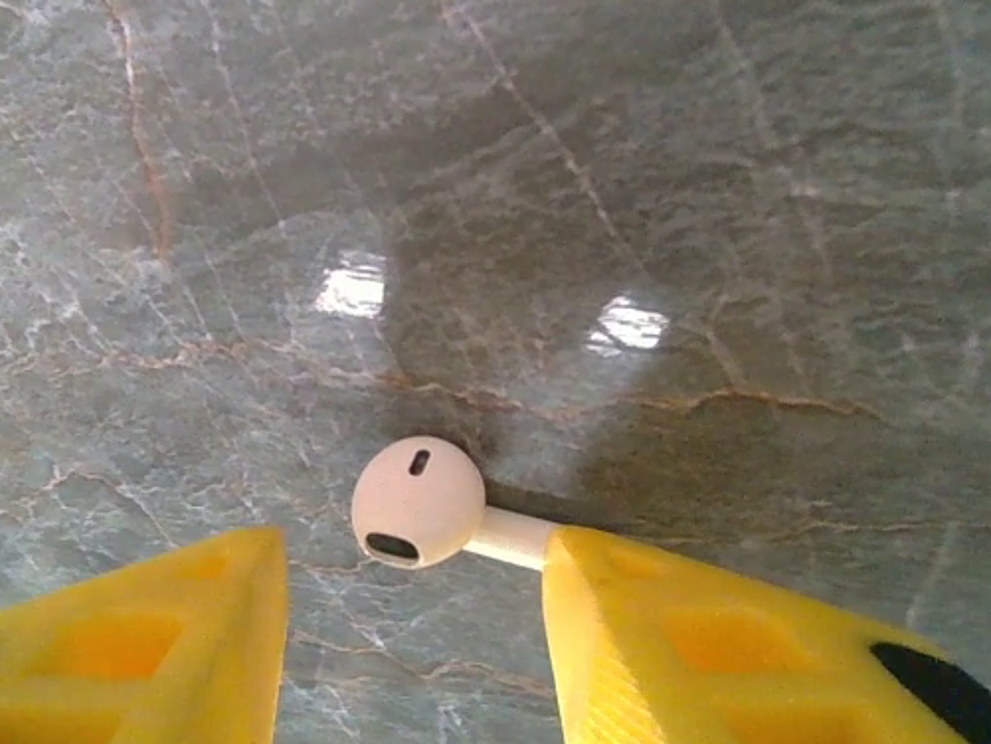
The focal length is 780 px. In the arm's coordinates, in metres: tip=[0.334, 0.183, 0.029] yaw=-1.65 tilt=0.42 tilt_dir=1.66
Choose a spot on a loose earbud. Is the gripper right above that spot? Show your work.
Loose earbud: pixel (418, 503)
Going straight down, the gripper lands at: (418, 561)
Error right in the picture: about 0.000 m
Error up in the picture: about 0.008 m
Picture right, in the arm's axes = (cos(yaw), sin(yaw)) = (cos(-1.65), sin(-1.65)) = (-0.079, -0.997)
Picture up, in the arm's axes = (-sin(yaw), cos(yaw)) = (0.997, -0.079)
Move = error right * picture right + error up * picture up = 0.000 * (-0.079, -0.997) + 0.008 * (0.997, -0.079) = (0.008, -0.001) m
Target = tip + move = (0.334, 0.183) + (0.008, -0.001) = (0.342, 0.182) m
Distance to move = sqrt(0.008^2 + (-0.001)^2) = 0.008 m
Lined up (within 0.02 m)? 0.008 < 0.02, so yes
